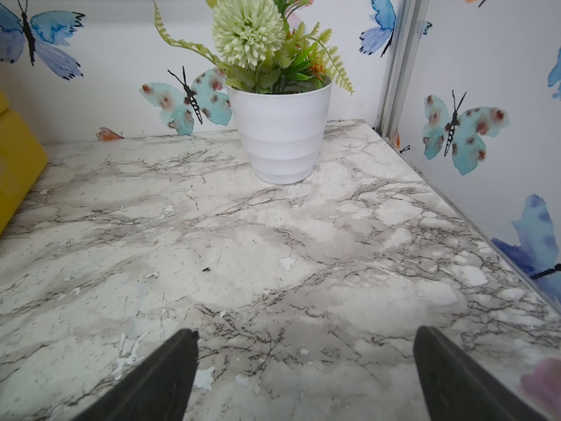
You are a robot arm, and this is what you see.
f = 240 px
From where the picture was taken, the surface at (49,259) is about 252 mm away.
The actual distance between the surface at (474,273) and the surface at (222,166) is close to 336 mm.
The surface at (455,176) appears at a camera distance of 329 mm.
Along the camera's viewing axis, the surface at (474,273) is 209 mm out.
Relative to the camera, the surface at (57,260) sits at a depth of 251 mm.
